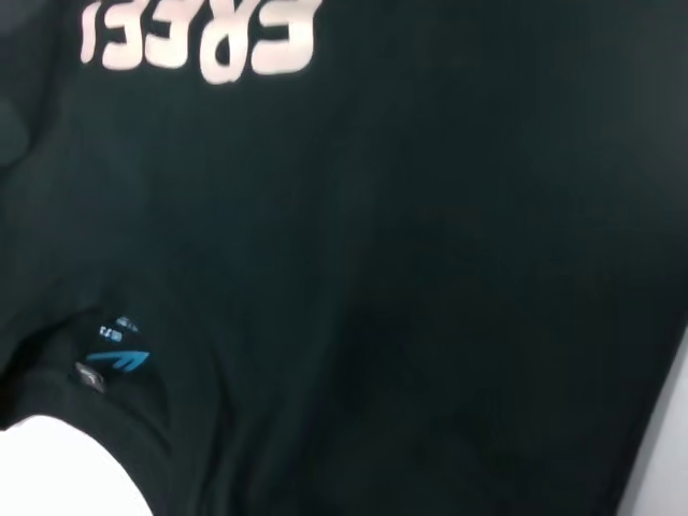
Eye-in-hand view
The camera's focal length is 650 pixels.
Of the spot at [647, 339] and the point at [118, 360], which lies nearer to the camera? spot at [647, 339]
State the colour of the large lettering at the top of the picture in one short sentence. The large lettering is pale pinkish white.
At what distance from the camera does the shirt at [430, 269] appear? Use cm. 22.5
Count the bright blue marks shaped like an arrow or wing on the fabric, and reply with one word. One
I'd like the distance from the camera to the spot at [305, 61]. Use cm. 27.2
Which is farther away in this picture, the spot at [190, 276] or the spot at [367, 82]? spot at [190, 276]
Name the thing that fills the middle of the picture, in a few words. A piece of dark fabric
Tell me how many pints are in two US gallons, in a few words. Sixteen US pints
